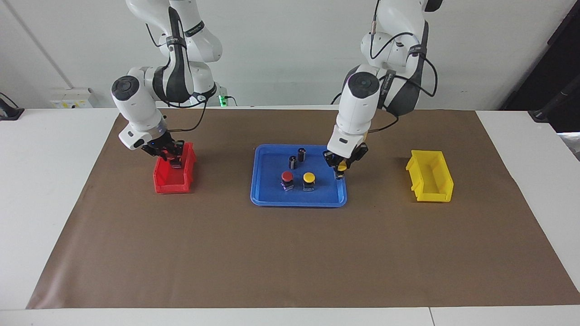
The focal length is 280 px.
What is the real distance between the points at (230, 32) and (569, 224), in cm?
174.2
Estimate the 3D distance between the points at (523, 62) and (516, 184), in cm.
129.8
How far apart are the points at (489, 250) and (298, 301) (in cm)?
63.3
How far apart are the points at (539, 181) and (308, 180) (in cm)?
88.8
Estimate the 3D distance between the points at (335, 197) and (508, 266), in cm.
56.8
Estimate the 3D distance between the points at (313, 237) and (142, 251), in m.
0.541
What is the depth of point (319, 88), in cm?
194.5
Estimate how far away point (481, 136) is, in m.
1.181
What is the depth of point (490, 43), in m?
1.709
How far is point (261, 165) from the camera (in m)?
1.051
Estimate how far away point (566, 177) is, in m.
1.074
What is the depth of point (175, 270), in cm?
83.6
